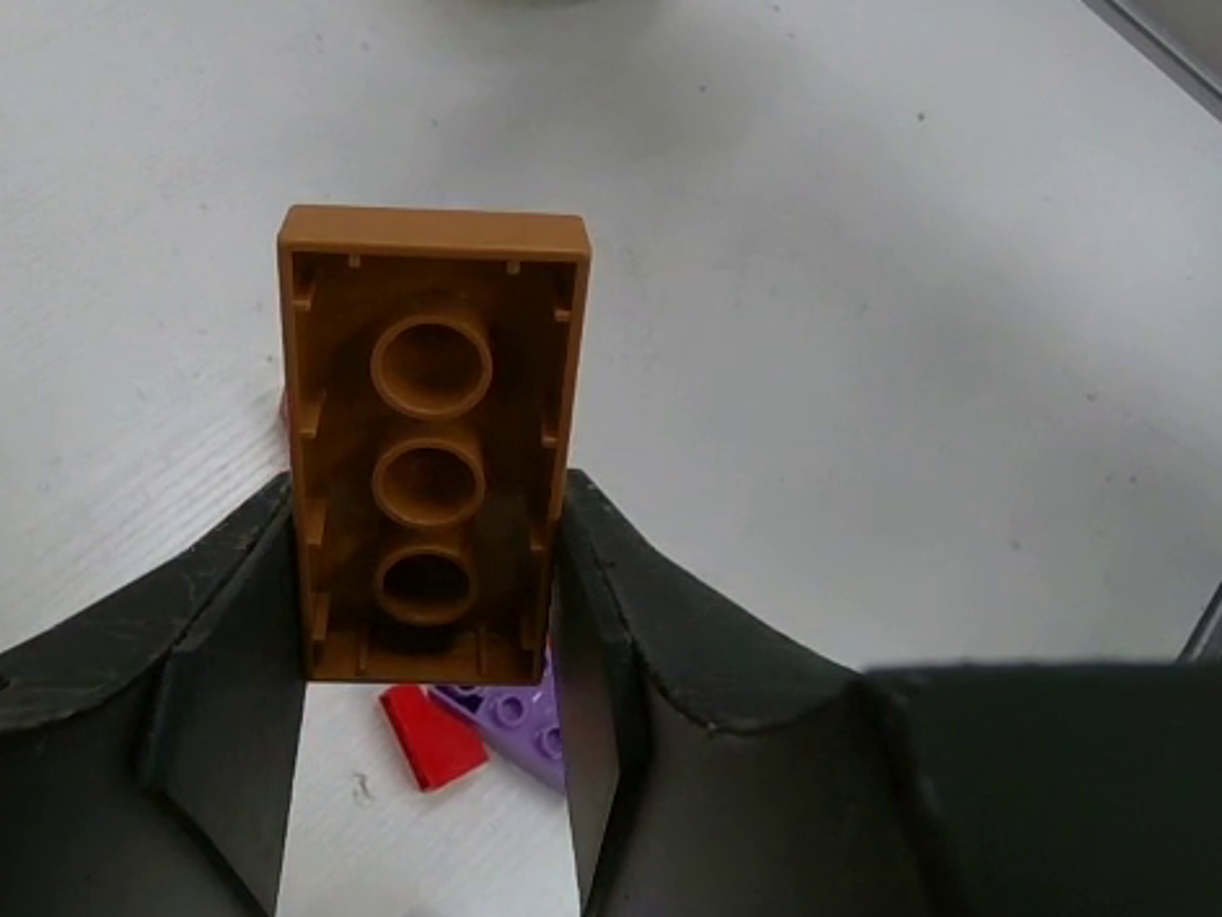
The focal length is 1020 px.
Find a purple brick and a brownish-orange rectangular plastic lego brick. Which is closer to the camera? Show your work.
Purple brick: pixel (519, 721), depth ≈ 29.3 cm
Brownish-orange rectangular plastic lego brick: pixel (433, 319), depth ≈ 11.0 cm
Depths: 11.0 < 29.3
Answer: brownish-orange rectangular plastic lego brick
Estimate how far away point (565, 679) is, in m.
0.109
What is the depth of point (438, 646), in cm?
13.4
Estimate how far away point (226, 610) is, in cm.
9.3
